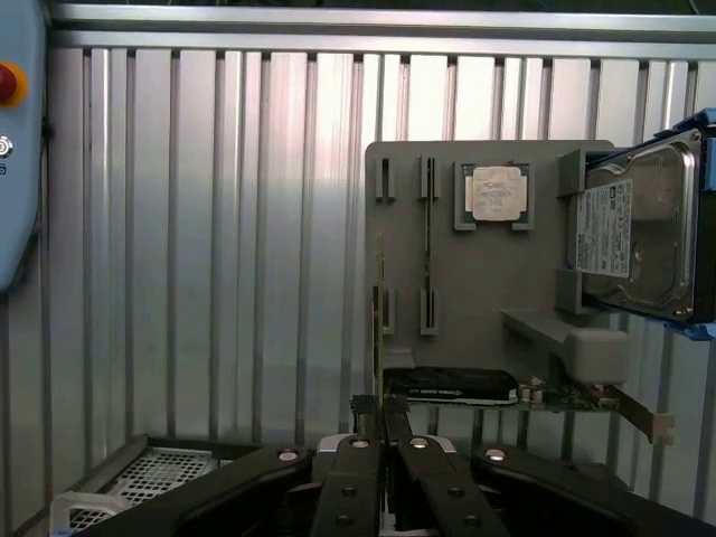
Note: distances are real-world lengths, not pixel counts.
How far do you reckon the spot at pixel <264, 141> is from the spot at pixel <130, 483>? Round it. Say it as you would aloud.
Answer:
thirty centimetres
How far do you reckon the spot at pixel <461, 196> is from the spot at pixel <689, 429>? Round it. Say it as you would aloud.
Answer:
twenty-nine centimetres
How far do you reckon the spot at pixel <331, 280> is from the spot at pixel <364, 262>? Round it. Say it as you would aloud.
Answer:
three centimetres
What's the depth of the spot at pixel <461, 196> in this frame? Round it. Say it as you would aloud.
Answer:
thirty-five centimetres
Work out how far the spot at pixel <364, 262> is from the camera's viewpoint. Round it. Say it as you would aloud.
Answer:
thirty-eight centimetres
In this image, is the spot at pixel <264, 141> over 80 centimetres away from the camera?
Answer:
no
